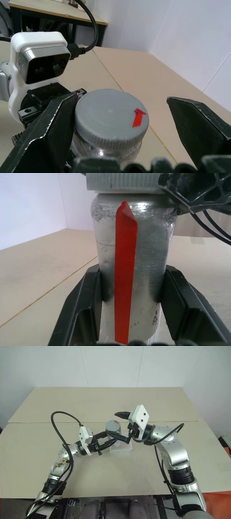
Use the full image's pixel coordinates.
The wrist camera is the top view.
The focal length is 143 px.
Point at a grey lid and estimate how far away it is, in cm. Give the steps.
Position in the image: (108, 115)
Edge pixels: (75, 117), (148, 121)
Span in pixels = sqrt((148 - 75)^2 + (121 - 117)^2) = 73 px
True span: about 4.2 cm
Distance = focal length * true span / span in pixels = 143 * 4.2 / 73 = 8.2 cm
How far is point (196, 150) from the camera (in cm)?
7.1
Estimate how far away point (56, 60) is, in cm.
13.3
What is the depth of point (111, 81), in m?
0.490
